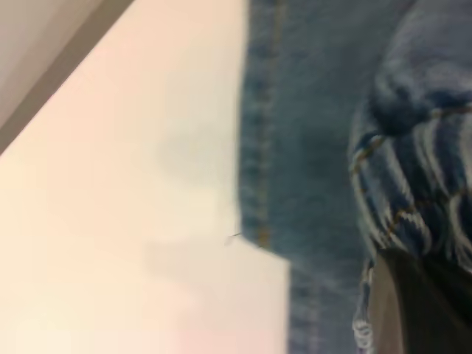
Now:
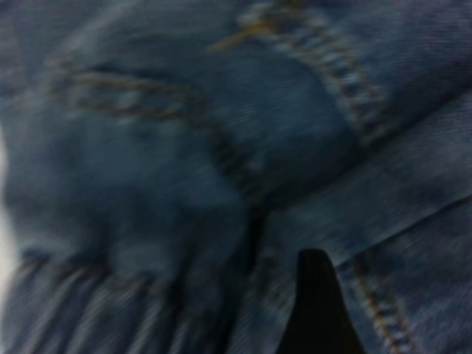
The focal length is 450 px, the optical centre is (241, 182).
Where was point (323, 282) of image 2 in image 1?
on the gripper
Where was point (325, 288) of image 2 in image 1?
on the gripper
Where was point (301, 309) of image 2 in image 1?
on the gripper
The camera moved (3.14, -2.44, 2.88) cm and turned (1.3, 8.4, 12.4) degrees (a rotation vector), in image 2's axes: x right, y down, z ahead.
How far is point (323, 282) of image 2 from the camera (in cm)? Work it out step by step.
In image 1: it moves with the camera, so can't triangulate
Depth ≈ 10.6 cm
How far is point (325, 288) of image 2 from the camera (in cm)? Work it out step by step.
In image 1: it moves with the camera, so can't triangulate
Depth ≈ 10.3 cm
